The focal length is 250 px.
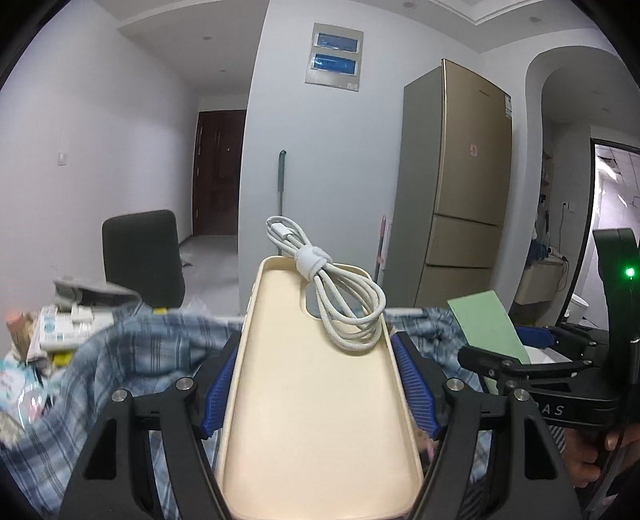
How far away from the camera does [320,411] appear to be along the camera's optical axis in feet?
0.28

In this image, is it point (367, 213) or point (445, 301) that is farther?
point (367, 213)

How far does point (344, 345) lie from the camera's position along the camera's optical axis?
113mm

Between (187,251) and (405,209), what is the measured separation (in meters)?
3.03

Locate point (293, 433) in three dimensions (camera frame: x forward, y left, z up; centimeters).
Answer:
(7.6, 1.0, -6.1)

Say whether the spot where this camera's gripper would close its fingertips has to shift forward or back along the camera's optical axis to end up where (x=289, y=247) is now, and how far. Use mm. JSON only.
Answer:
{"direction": "forward", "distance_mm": 23}

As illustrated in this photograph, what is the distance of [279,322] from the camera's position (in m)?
0.12

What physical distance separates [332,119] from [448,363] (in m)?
1.38

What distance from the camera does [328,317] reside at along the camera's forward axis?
12.3 cm

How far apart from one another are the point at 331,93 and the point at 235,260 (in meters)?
2.39

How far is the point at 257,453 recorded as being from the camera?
2.63 inches

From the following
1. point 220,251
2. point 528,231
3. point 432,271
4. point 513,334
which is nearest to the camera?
point 513,334

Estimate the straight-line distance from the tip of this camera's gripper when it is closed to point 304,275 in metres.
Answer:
0.04

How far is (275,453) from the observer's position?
0.07m

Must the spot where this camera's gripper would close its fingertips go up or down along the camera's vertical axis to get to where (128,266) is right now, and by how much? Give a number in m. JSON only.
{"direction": "up", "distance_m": 0.050}

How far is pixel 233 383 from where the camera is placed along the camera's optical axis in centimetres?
8.3

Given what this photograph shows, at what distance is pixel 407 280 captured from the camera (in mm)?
1315

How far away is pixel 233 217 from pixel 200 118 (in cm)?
187.2

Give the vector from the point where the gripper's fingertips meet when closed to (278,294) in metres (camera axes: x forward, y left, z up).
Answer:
(0.007, 0.023, 0.021)

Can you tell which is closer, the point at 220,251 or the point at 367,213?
the point at 367,213

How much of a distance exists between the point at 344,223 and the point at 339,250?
0.562 feet

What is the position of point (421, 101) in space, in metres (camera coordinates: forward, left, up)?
(1.038, -0.559, 0.933)

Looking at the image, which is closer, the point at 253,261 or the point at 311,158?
the point at 311,158

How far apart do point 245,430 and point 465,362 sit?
156 millimetres

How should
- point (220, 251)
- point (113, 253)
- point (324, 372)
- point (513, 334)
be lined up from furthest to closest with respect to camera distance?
point (220, 251)
point (113, 253)
point (513, 334)
point (324, 372)

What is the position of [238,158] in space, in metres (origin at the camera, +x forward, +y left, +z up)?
(3.503, 1.309, 1.791)

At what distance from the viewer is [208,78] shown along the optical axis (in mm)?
2321
